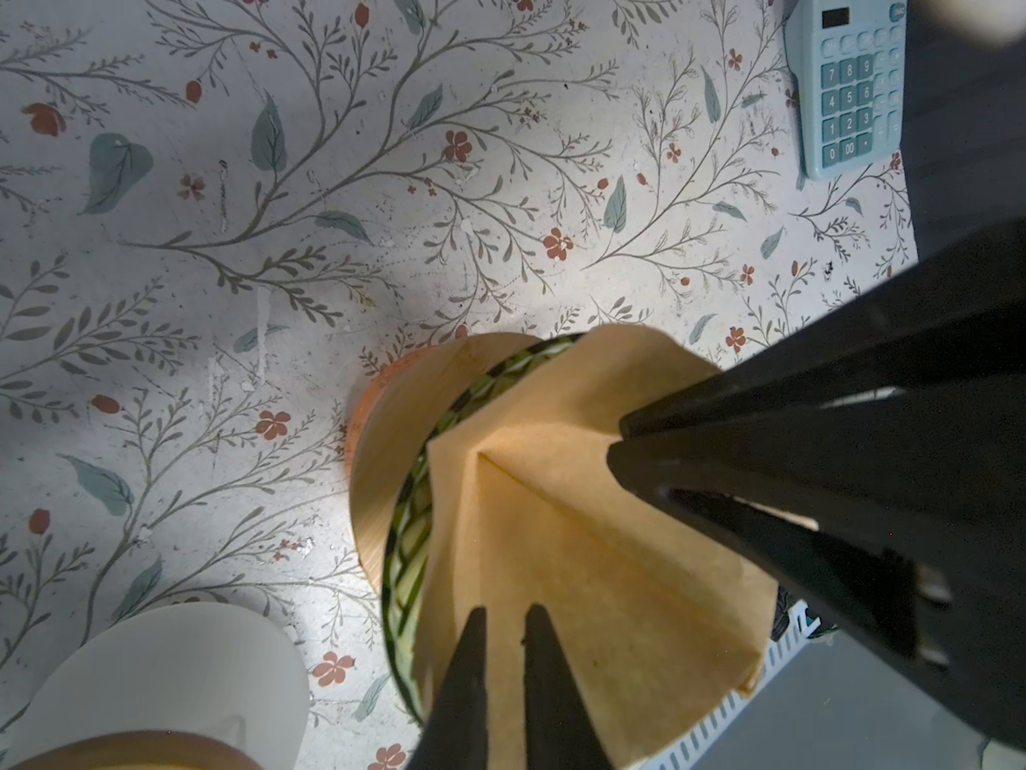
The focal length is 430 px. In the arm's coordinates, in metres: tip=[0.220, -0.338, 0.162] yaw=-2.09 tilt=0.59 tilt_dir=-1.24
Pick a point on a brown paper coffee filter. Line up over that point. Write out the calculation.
Brown paper coffee filter: pixel (661, 607)
Spot straight below the gripper: (388, 478)
Gap right in the picture ≈ 0.054 m
Gap up in the picture ≈ -0.010 m
Picture right, in the arm's axes = (cos(yaw), sin(yaw)) = (cos(-2.09), sin(-2.09)) = (-0.496, -0.868)
Picture up, in the arm's axes = (-sin(yaw), cos(yaw)) = (0.868, -0.496)
Move = gap right · picture right + gap up · picture up = 0.054 · (-0.496, -0.868) + (-0.010) · (0.868, -0.496) = (-0.035, -0.042) m
Goal = tip + move = (0.220, -0.338) + (-0.035, -0.042) = (0.185, -0.380) m
Distance to move = √((-0.035)² + (-0.042)²) = 0.055 m
Already lined up (within 0.02 m)? 0.055 ≥ 0.02, so no
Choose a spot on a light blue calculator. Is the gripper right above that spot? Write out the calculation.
Light blue calculator: pixel (845, 38)
Spot straight below the gripper: (388, 478)
Gap right in the picture ≈ 0.323 m
Gap up in the picture ≈ 0.280 m
Picture right, in the arm's axes = (cos(yaw), sin(yaw)) = (cos(-2.09), sin(-2.09)) = (-0.496, -0.868)
Picture up, in the arm's axes = (-sin(yaw), cos(yaw)) = (0.868, -0.496)
Move = gap right · picture right + gap up · picture up = 0.323 · (-0.496, -0.868) + 0.280 · (0.868, -0.496) = (0.083, -0.419) m
Goal = tip + move = (0.220, -0.338) + (0.083, -0.419) = (0.303, -0.757) m
Distance to move = √(0.083² + (-0.419)²) = 0.427 m
Lined up (within 0.02 m)? 0.427 ≥ 0.02, so no
